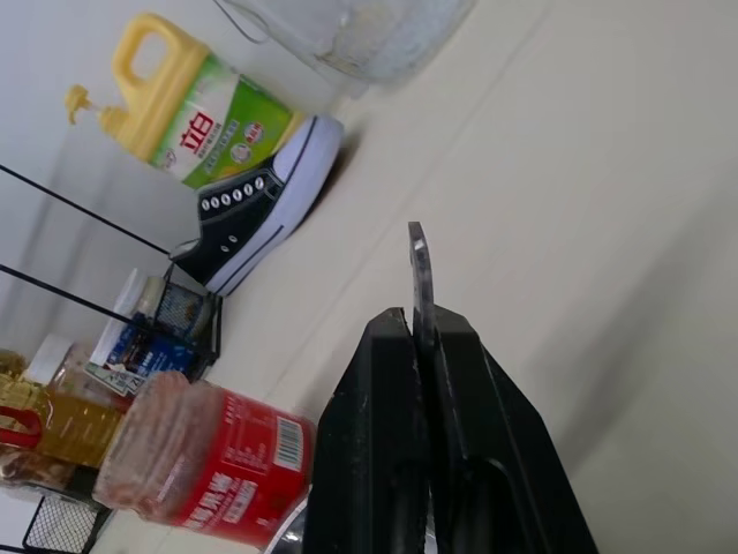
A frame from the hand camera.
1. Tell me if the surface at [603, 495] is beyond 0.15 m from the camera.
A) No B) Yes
A
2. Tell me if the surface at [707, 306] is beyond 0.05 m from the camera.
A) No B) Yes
B
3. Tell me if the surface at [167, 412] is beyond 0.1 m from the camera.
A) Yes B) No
A
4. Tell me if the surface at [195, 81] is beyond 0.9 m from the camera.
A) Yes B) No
B
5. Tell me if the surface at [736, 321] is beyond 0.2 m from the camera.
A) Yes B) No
B
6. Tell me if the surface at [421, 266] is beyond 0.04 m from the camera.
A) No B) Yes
B
